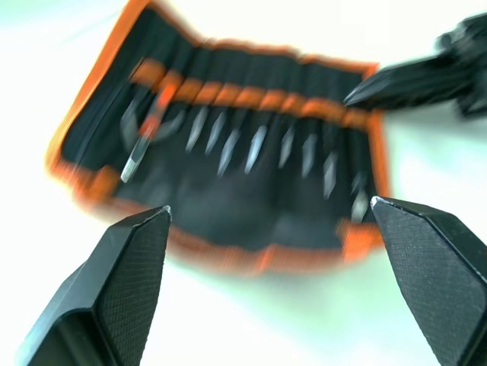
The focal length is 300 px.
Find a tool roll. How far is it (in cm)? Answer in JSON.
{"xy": [230, 133], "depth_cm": 20.2}
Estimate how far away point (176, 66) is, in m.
0.227
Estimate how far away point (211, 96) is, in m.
0.218
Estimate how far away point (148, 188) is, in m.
0.178
